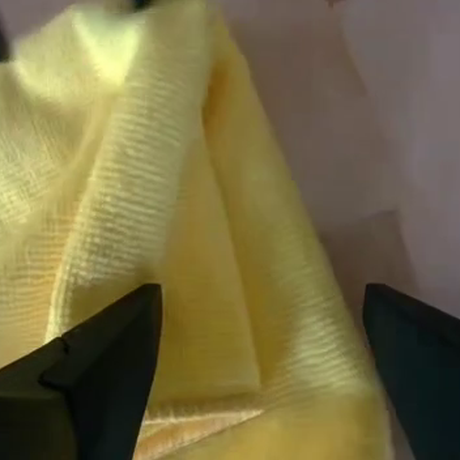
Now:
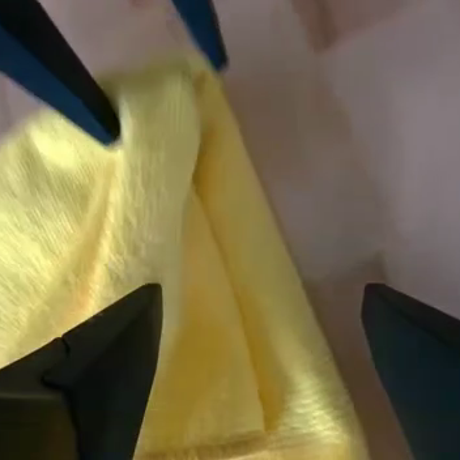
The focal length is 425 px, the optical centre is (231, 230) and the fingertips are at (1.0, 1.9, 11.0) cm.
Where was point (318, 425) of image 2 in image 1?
[330, 376]
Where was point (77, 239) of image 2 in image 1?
[61, 179]
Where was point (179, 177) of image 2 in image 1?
[185, 117]
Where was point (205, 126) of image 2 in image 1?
[215, 65]
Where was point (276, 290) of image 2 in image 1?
[287, 238]
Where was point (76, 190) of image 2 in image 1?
[63, 124]
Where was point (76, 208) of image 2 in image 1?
[62, 144]
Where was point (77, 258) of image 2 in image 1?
[60, 198]
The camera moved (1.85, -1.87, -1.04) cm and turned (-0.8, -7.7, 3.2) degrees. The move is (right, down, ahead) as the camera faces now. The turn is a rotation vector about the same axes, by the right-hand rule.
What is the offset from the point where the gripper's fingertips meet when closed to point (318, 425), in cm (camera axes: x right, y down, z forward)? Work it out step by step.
Match in image 1: (330, 376)
Lens distortion: small
With the camera's turn undone = (330, 376) rotated by (0.8, 7.7, -3.2) degrees = (400, 368)
Disparity in x = 400 - 318 = 82 px
Pixels from centre = 400 - 231 = 169 px
Depth = (focal length * move right - pixels from centre * move ahead) / disparity = (425 * 1.85 - 169 * (-1.04)) / 82 = (786.25 - (-175.76)) / 82 = 962.01 / 82 = 11.7 cm
Right of the camera = (x - centre x) * depth / focal length = (318 - 231) * 11.7 / 425 = 2.4 cm
Down from the camera = (y - centre y) * depth / focal length = (425 - 230) * 11.7 / 425 = 5.4 cm
From the fingertips = (right, down, depth) - fingertips = (2.4, 5.4, 11.7) - (1.0, 1.9, 11.0) = (1.4, 3.5, 0.7) cm
If I closed now, would that point be between the fingertips? no
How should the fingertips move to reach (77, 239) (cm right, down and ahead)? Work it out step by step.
Match in image 1: (61, 179)
Lens distortion: small
With the camera's turn undone = (61, 179) rotated by (0.8, 7.7, -3.2) degrees = (121, 183)
Disparity in y = 183 - 239 = -56 px
Pixels from centre = 183 - 230 = -47 px
Depth = (focal length * move down - pixels from centre * move ahead) / disparity = (425 * (-1.87) - (-47) * (-1.04)) / (-56) = (-794.75 - 48.88) / (-56) = -843.63 / (-56) = 15.1 cm
Right of the camera = (x - centre x) * depth / focal length = (77 - 231) * 15.1 / 425 = -5.5 cm
Down from the camera = (y - centre y) * depth / focal length = (239 - 230) * 15.1 / 425 = 0.3 cm
From the fingertips = (right, down, depth) - fingertips = (-5.5, 0.3, 15.1) - (1.0, 1.9, 11.0) = (-6.5, -1.6, 4.1) cm
If I closed now, would that point be between the fingertips? no
